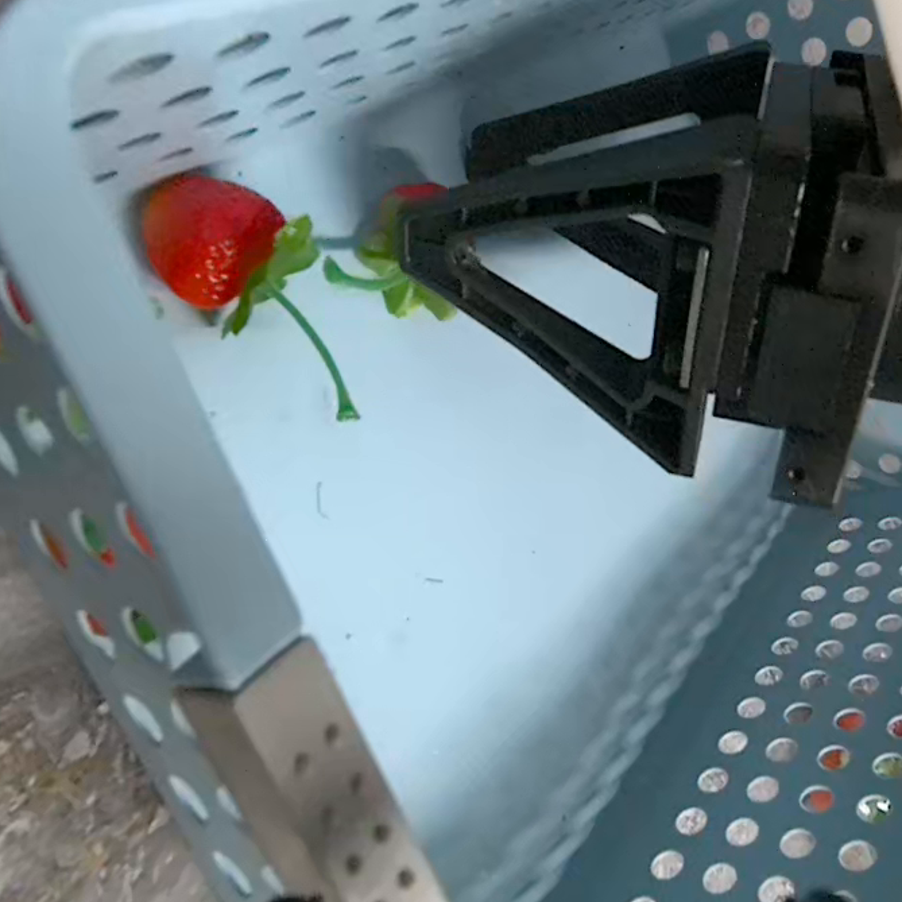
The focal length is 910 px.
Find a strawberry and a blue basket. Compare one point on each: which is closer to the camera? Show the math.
Strawberry: at (220, 242), depth ≈ 17.3 cm
Blue basket: at (633, 680), depth ≈ 27.7 cm
Comparison: 17.3 < 27.7
Closer: strawberry
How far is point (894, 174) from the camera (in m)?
0.174
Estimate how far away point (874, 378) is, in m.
0.191
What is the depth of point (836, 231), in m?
0.172
